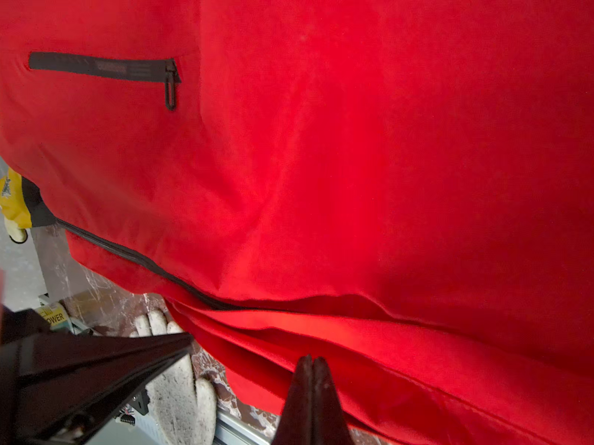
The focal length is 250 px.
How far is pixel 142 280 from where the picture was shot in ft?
0.746

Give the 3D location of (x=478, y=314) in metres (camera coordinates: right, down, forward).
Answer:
(0.078, 0.037, 0.104)

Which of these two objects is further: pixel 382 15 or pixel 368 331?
pixel 368 331

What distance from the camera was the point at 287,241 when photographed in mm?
125

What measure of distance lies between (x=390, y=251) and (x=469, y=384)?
62 mm

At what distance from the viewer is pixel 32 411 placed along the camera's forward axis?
0.121 m

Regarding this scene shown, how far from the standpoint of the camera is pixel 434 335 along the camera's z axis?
0.110 meters

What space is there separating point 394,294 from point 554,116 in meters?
0.087

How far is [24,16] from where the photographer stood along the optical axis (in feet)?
0.763

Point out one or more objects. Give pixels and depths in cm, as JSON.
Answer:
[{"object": "black pocket zipper", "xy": [96, 67], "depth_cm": 22.2}]

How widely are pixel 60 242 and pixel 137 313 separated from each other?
230 millimetres

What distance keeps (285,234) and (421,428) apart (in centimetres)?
10.4

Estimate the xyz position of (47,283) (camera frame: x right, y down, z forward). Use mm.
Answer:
(-507, 116, 535)

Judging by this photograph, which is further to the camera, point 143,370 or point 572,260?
point 143,370

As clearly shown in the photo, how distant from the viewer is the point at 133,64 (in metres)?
0.206

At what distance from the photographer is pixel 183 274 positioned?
181 millimetres

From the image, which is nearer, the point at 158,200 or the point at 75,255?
the point at 158,200

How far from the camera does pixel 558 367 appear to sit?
9.5 centimetres
